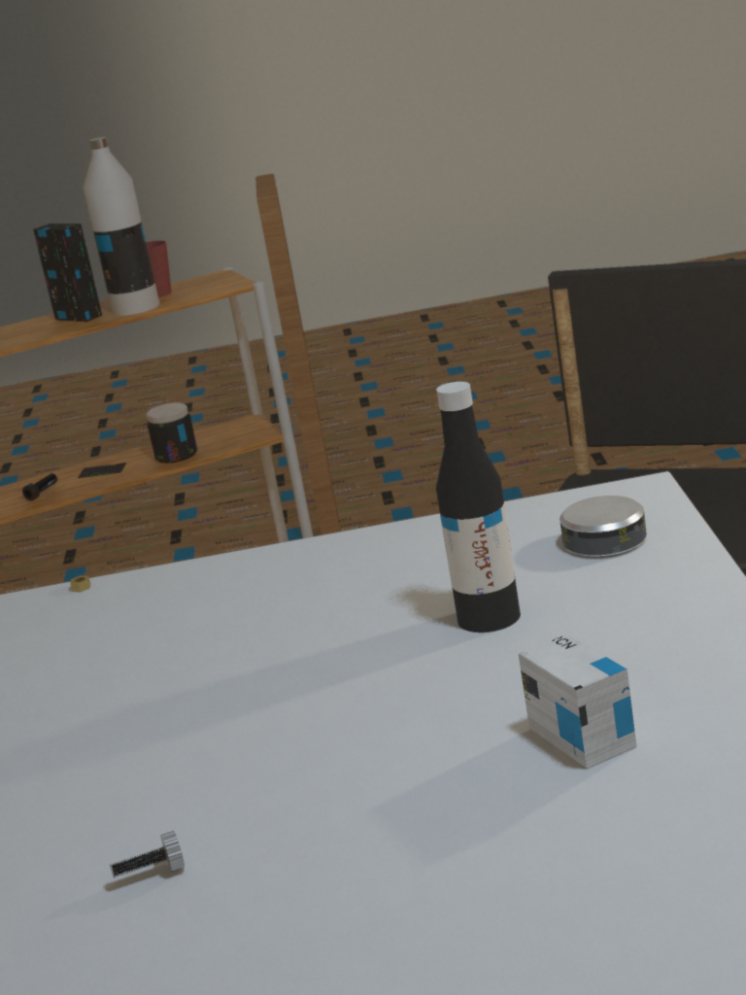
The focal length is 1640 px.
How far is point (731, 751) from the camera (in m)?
1.264
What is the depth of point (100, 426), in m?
5.476
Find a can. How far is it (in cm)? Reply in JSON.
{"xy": [603, 527], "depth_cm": 161.9}
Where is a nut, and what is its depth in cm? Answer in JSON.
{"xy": [81, 583], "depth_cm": 177.1}
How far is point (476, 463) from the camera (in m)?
1.473
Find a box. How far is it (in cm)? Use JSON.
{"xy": [578, 700], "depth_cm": 125.3}
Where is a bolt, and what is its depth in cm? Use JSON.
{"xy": [153, 857], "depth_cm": 123.1}
